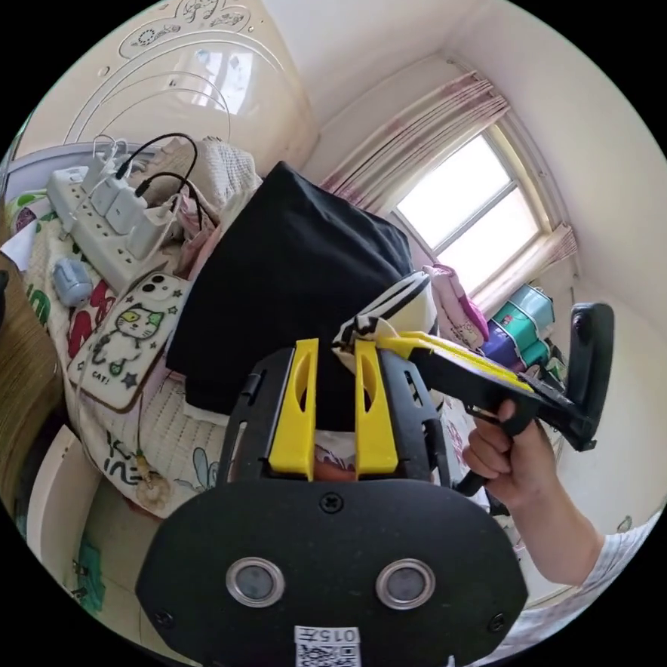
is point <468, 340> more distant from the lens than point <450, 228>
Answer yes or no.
no

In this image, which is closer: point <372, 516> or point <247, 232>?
point <372, 516>

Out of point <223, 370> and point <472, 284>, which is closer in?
point <223, 370>

